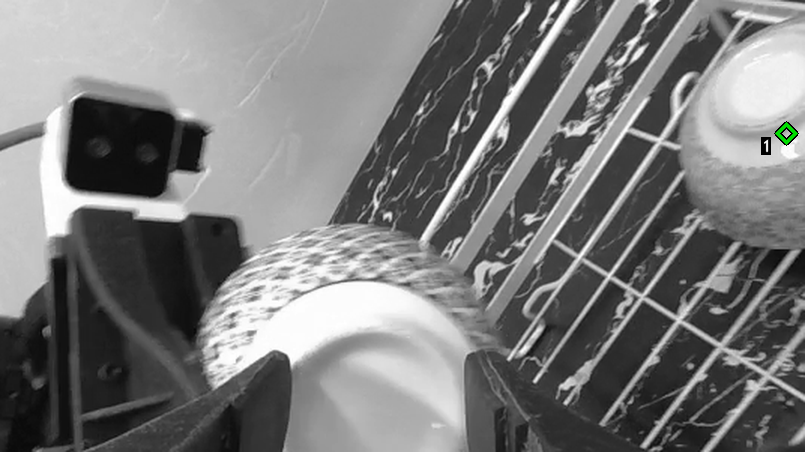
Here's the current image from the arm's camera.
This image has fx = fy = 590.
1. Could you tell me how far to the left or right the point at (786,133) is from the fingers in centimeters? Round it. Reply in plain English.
17 cm right, roughly.
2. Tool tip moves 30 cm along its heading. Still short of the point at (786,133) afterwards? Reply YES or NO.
NO
